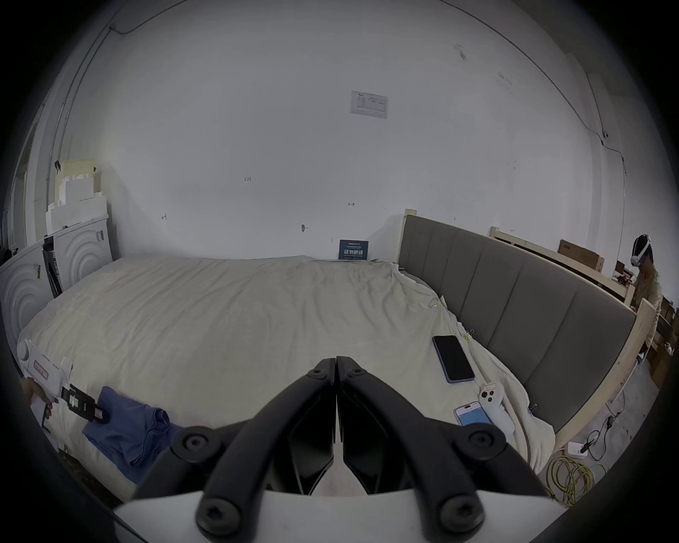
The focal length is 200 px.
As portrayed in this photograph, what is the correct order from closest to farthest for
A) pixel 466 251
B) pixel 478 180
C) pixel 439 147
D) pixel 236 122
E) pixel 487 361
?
pixel 487 361
pixel 466 251
pixel 236 122
pixel 439 147
pixel 478 180

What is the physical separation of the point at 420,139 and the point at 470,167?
0.431m

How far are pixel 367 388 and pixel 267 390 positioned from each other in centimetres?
37.2

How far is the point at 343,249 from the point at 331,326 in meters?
0.717

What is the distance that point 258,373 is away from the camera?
385 mm

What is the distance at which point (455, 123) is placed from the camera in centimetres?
97.1

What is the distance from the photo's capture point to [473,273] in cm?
53.8

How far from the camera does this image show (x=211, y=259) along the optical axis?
3.416ft

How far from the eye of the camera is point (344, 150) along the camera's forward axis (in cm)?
100.5

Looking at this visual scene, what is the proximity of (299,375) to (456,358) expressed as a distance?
0.393m

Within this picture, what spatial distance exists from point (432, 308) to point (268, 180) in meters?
1.040

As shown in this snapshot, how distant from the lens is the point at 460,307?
0.578 meters

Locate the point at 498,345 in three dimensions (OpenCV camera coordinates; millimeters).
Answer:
(415, 191, 394)

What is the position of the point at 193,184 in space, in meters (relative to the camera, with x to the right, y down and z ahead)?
(-0.899, -0.537, 0.945)

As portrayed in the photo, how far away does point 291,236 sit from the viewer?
1150 millimetres

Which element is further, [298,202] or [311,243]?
[311,243]

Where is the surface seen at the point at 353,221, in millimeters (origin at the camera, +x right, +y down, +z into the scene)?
(80, -300, 1165)

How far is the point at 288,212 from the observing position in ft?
3.604

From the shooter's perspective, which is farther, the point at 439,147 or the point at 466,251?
the point at 439,147

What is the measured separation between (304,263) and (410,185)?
2.607 feet

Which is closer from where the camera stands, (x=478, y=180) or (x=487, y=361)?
(x=487, y=361)

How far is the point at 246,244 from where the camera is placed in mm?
1130

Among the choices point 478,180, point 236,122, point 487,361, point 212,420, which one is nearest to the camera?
point 212,420
